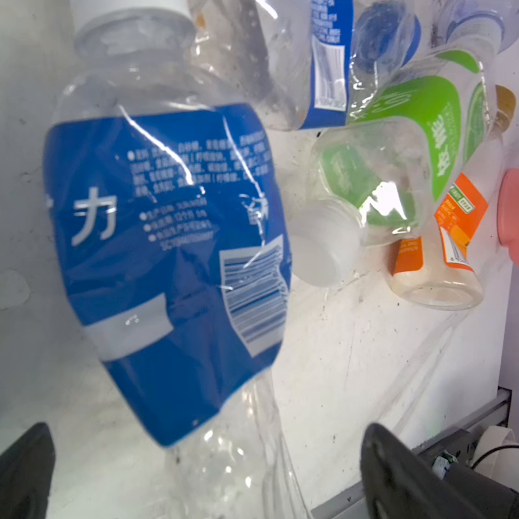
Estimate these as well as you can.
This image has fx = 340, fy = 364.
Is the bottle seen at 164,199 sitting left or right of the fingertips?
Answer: Left!
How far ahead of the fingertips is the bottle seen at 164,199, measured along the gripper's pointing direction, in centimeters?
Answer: Still 1.7 cm.
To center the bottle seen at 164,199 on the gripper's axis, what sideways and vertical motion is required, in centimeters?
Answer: You'd move 1.0 cm to the left and 6.1 cm up.
